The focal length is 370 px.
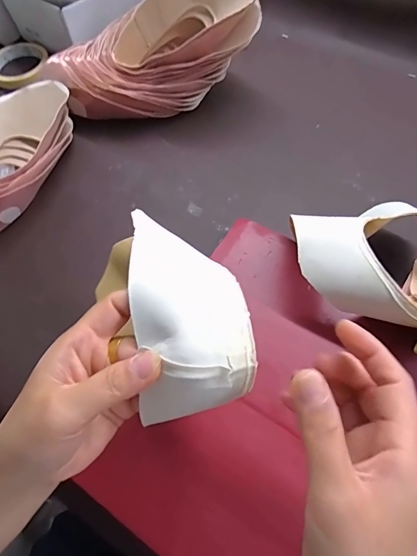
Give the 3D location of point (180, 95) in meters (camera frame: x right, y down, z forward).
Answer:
(-0.038, -0.250, 0.489)

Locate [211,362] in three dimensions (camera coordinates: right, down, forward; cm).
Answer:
(0.2, 4.3, 18.8)

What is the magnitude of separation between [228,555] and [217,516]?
0.99 inches

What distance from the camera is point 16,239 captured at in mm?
445

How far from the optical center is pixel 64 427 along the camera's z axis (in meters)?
0.184

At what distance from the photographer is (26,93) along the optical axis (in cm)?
48.7

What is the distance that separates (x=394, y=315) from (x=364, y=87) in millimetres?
416

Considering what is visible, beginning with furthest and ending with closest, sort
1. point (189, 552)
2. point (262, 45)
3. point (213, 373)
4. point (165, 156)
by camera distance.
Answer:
1. point (262, 45)
2. point (165, 156)
3. point (189, 552)
4. point (213, 373)

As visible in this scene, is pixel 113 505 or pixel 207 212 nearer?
pixel 113 505

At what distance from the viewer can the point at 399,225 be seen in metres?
0.425

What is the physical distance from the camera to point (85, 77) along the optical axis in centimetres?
46.4

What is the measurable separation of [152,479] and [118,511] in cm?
3.3

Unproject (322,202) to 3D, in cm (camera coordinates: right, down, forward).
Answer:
(14.1, -9.5, 45.1)

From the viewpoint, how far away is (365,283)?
0.308 m

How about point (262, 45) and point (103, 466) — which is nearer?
point (103, 466)

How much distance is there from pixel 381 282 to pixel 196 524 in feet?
0.793

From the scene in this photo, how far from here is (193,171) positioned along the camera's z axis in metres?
0.473

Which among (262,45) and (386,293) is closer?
(386,293)

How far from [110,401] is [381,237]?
1.160 ft

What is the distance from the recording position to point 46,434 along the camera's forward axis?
184 mm

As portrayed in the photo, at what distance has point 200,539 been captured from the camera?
29.2 cm

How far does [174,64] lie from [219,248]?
0.241 metres

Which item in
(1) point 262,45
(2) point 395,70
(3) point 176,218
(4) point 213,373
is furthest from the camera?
(1) point 262,45
